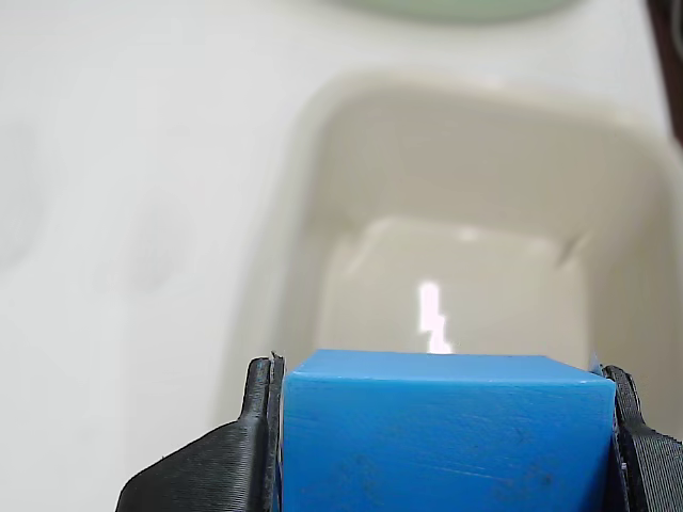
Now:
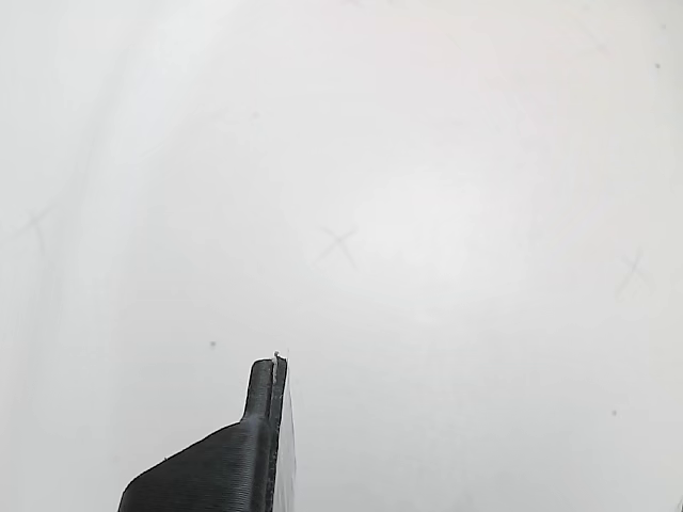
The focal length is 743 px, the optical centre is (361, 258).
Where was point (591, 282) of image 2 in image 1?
out of view
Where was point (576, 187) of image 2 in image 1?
out of view
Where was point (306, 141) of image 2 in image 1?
out of view
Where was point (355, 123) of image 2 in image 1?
out of view
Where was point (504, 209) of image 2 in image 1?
out of view
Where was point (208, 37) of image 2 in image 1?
out of view
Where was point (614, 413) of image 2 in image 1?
out of view
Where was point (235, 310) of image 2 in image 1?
out of view
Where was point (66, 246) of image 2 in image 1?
out of view
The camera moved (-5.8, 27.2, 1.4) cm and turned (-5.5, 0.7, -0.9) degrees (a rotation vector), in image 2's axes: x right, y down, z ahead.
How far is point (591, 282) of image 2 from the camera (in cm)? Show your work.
In image 1: out of view, so can't triangulate
Estimated depth: about 30.0 cm
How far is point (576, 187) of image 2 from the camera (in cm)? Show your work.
In image 1: out of view, so can't triangulate
Estimated depth: about 31.8 cm
